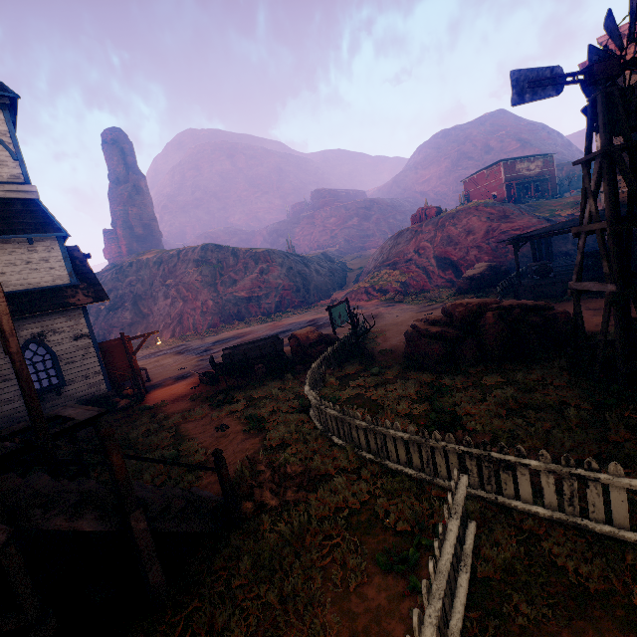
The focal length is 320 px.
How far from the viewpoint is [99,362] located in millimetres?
14047

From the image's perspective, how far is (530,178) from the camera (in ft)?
149

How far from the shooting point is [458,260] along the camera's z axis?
3353 cm

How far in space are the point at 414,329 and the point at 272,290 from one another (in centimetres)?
3405

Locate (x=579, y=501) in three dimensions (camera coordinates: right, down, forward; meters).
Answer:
(3.87, 2.71, 4.72)

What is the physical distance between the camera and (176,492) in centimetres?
600

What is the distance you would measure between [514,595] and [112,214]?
8053 cm

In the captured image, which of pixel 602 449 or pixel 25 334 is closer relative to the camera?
pixel 602 449

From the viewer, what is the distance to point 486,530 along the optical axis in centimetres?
446

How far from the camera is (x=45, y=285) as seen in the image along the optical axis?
511 inches

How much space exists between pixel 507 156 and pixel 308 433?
3550 inches

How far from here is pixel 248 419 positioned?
954 centimetres

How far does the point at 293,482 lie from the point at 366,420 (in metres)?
1.84

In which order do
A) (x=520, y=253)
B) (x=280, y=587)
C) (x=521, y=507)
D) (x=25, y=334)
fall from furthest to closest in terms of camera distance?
(x=520, y=253) → (x=25, y=334) → (x=521, y=507) → (x=280, y=587)

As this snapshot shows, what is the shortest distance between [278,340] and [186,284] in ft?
122

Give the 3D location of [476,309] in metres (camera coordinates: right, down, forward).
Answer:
(5.31, -0.32, 10.71)

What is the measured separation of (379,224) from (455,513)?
74.2 m

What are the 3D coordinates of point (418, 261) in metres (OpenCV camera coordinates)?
(11.33, -6.48, 36.06)

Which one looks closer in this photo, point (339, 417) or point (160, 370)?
point (339, 417)

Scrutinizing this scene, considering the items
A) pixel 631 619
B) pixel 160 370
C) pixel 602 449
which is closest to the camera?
pixel 631 619

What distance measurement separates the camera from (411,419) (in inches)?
318

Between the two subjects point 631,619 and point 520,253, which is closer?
point 631,619

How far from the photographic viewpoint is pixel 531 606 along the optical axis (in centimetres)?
354
